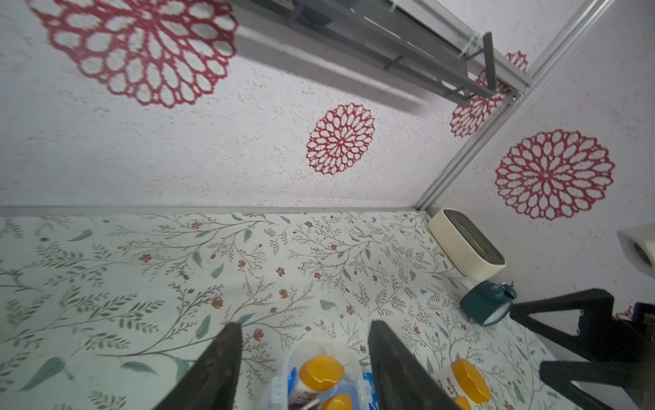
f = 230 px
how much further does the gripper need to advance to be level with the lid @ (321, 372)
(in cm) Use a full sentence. Depth-wise, along the approach, the lid @ (321, 372) lies in front of the fingers by 6.5 centimeters.
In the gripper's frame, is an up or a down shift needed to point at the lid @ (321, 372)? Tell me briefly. Move down.
